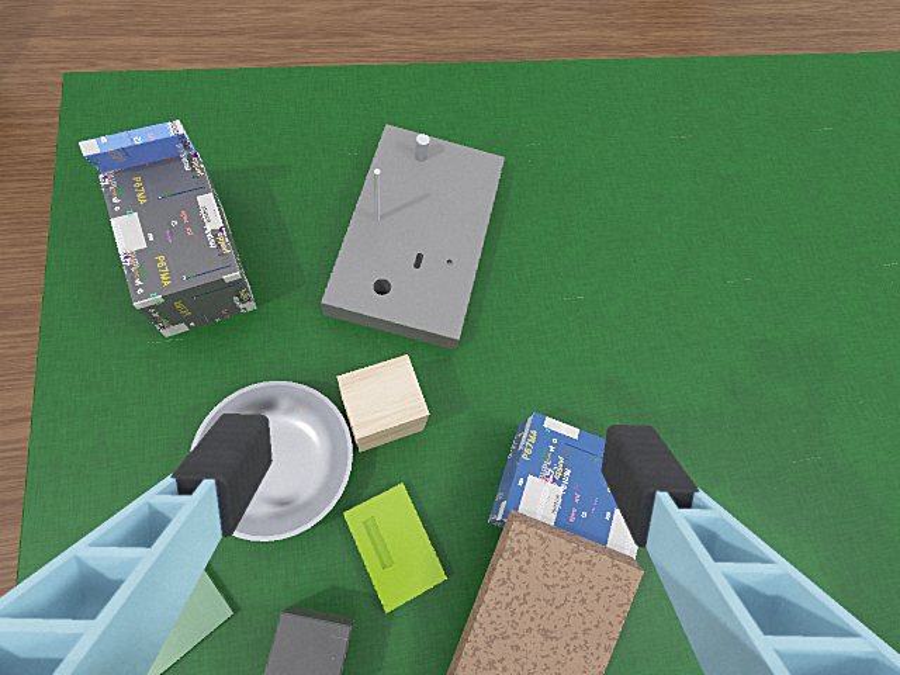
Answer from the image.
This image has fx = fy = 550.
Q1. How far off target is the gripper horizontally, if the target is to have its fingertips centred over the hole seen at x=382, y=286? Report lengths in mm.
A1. Approx. 170mm.

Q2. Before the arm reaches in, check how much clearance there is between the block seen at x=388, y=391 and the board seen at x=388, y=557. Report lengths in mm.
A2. Approx. 32mm.

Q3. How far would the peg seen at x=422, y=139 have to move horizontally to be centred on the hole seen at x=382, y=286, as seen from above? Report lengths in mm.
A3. Approx. 131mm.

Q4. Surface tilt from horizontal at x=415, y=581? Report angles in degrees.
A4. Approx. 0 deg.

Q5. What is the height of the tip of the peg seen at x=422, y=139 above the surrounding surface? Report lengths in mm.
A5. Approx. 22mm.

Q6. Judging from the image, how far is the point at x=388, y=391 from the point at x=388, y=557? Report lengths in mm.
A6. Approx. 115mm.

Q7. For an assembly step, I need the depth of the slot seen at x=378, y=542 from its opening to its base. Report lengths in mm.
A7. Approx. 4mm.

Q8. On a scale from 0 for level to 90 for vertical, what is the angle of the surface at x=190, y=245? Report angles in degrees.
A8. Approx. 0 deg.

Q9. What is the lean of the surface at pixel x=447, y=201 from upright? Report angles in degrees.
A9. Approx. 90 deg.

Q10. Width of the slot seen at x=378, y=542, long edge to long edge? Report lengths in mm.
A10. Approx. 9mm.

